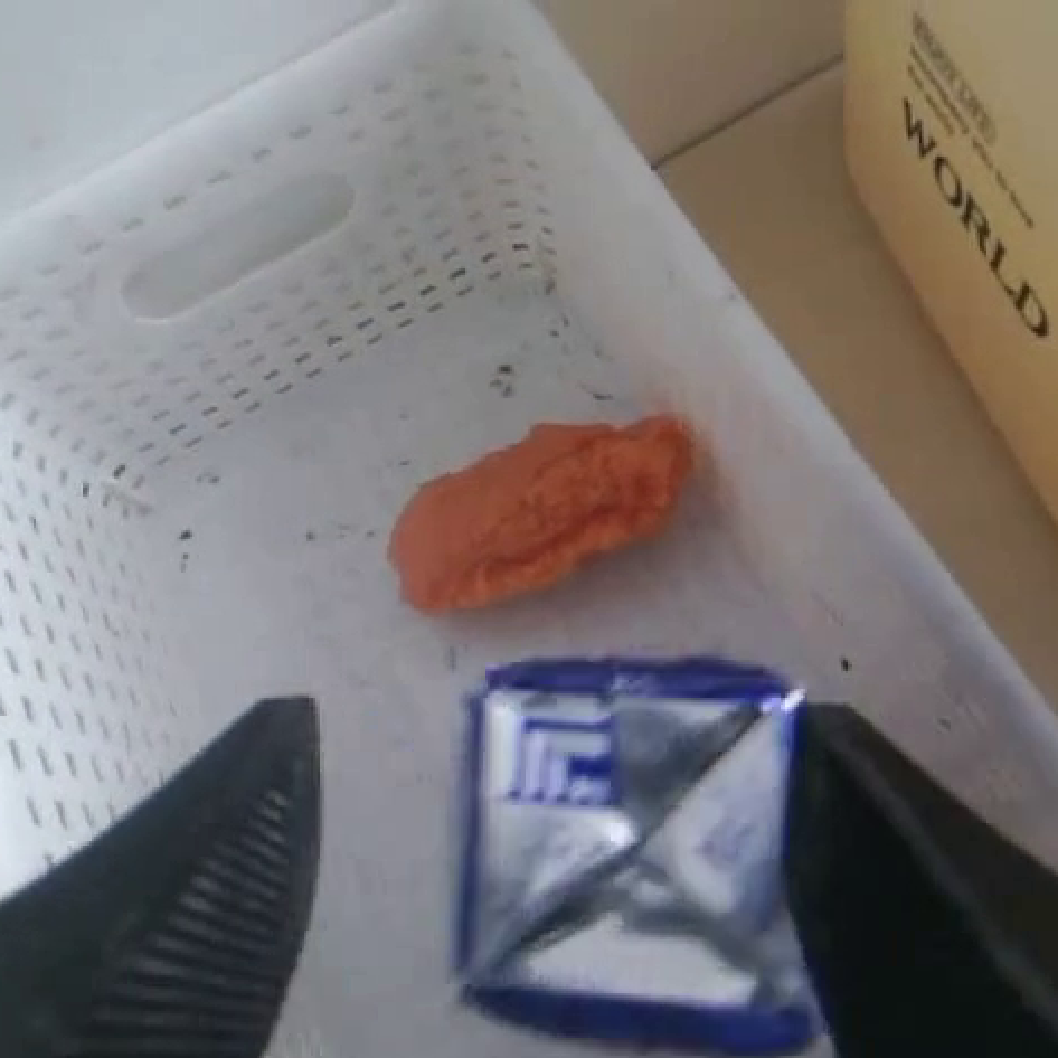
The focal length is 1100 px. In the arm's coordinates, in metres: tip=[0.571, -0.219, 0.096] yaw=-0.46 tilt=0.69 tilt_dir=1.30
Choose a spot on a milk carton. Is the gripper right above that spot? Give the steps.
Milk carton: at (636, 862)
Spot straight below the gripper: (592, 789)
Gap right in the image ≈ 0.006 m
Gap up in the image ≈ -0.009 m
Image right, in the arm's axes = (cos(yaw), sin(yaw)) = (cos(-0.46), sin(-0.46)) = (0.896, -0.444)
Image up, in the arm's axes = (-sin(yaw), cos(yaw)) = (0.444, 0.896)
Move = gap right * image right + gap up * image up = 0.006 * (0.896, -0.444) + (-0.009) * (0.444, 0.896) = (0.001, -0.011) m
Goal = tip + move = (0.571, -0.219) + (0.001, -0.011) = (0.572, -0.230) m
Length of the move = sqrt(0.001^2 + (-0.011)^2) = 0.011 m
Lined up (within 0.02 m)? 0.011 < 0.02, so yes
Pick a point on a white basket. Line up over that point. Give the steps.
White basket: at (43, 515)
Spot straight below the gripper: (592, 789)
Gap right in the image ≈ -0.126 m
Gap up in the image ≈ 0.060 m
Image right, in the arm's axes = (cos(yaw), sin(yaw)) = (cos(-0.46), sin(-0.46)) = (0.896, -0.444)
Image up, in the arm's axes = (-sin(yaw), cos(yaw)) = (0.444, 0.896)
Move = gap right * image right + gap up * image up = -0.126 * (0.896, -0.444) + 0.060 * (0.444, 0.896) = (-0.086, 0.110) m
Goal = tip + move = (0.571, -0.219) + (-0.086, 0.110) = (0.485, -0.109) m
Length of the move = sqrt((-0.086)^2 + 0.110^2) = 0.140 m
Lined up already (within 0.02 m)? 0.140 >= 0.02, so no
